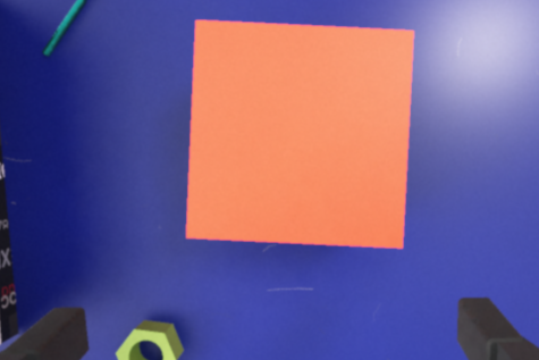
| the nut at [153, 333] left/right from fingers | left by 4.9 centimetres |
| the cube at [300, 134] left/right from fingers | right by 0.5 centimetres |
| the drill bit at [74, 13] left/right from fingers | left by 8.1 centimetres |
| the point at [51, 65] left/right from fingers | left by 9.1 centimetres |
